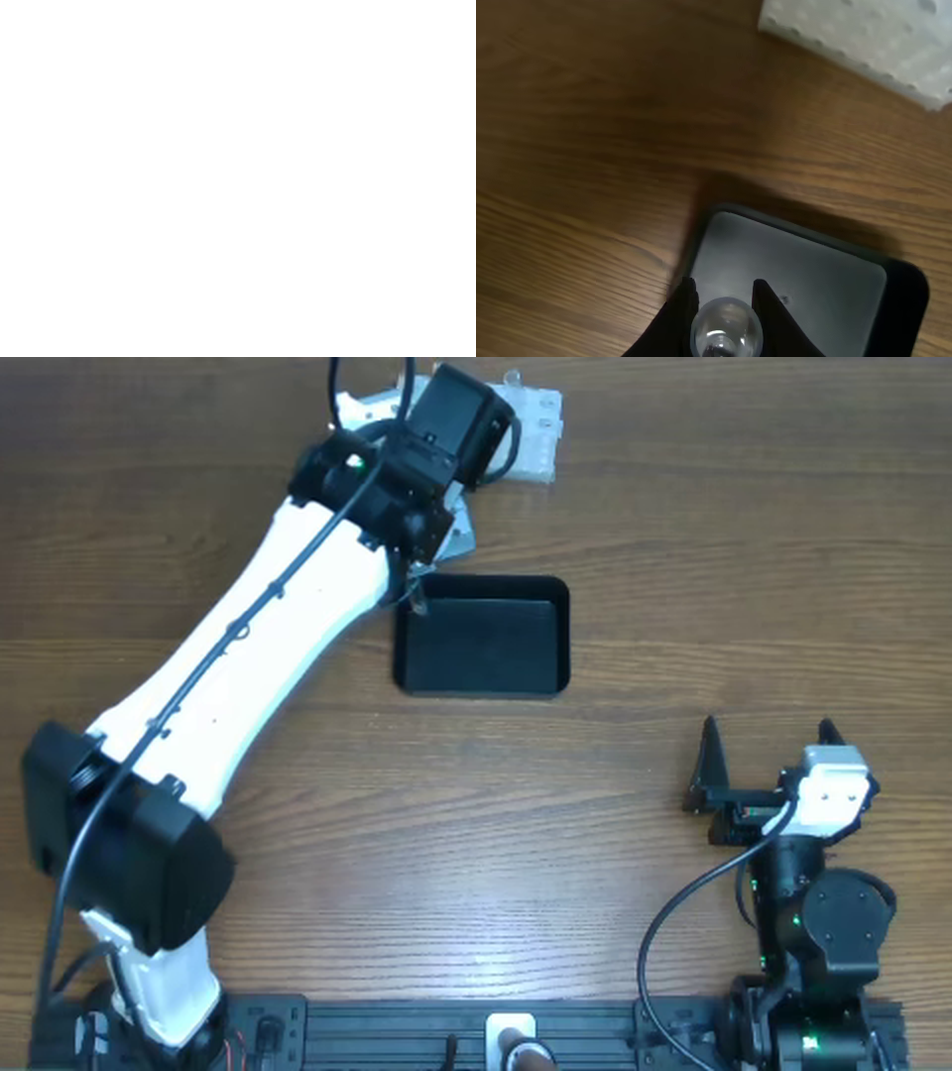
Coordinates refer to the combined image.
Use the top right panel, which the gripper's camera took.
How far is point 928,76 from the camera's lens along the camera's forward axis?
0.247 metres

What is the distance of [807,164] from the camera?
0.282 metres

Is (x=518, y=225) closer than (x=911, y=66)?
No

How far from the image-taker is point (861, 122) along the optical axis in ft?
0.937

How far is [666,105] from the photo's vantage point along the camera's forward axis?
11.10 inches

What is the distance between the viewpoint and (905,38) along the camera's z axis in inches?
8.59

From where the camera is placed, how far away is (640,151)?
278 millimetres

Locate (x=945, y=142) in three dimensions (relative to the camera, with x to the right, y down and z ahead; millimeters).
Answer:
(213, -33, 287)

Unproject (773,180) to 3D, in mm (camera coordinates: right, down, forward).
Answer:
(53, 1, 279)

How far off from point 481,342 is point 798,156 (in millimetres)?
307

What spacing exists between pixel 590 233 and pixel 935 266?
30.3 cm

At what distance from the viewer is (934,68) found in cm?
23.5

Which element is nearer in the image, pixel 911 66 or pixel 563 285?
pixel 911 66

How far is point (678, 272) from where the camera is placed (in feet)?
0.895

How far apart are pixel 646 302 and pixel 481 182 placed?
0.565 ft

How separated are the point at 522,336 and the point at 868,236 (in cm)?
30.4
